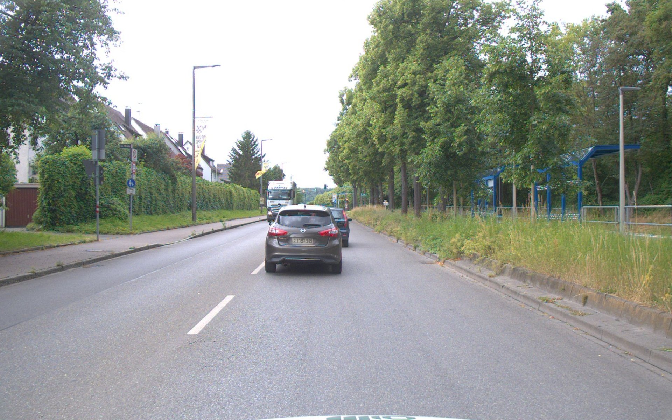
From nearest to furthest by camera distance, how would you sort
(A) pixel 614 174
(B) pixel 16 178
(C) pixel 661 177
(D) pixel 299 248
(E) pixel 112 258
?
(D) pixel 299 248, (E) pixel 112 258, (B) pixel 16 178, (C) pixel 661 177, (A) pixel 614 174

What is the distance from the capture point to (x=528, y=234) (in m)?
12.4

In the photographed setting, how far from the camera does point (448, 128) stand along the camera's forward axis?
23107 mm

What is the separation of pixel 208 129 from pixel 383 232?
15.9 meters

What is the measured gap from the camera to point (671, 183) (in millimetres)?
35203

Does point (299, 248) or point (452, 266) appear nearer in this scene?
point (299, 248)

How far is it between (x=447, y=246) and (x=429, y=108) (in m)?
13.5

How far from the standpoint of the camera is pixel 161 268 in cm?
1425

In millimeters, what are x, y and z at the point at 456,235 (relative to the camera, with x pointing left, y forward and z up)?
(-3285, 16161, -777)

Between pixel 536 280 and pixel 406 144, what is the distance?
19.6 metres

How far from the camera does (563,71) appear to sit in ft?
47.4

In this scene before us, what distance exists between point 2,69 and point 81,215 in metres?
14.7

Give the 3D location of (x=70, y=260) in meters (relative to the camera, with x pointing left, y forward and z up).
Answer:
(7.54, 15.70, -1.42)

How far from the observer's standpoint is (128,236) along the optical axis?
26.2 meters

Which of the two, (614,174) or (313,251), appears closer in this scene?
(313,251)

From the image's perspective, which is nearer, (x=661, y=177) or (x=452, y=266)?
(x=452, y=266)

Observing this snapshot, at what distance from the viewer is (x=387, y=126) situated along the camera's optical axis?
32500 millimetres

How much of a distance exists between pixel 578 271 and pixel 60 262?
41.9 feet

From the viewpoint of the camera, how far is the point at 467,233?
15.3 m

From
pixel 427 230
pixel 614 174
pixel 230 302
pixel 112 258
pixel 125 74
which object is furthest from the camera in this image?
pixel 614 174

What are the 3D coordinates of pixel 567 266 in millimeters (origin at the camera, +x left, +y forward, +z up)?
(-3788, 9460, -959)

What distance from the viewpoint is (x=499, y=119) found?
16251 mm

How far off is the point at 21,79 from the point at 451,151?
15.2 meters
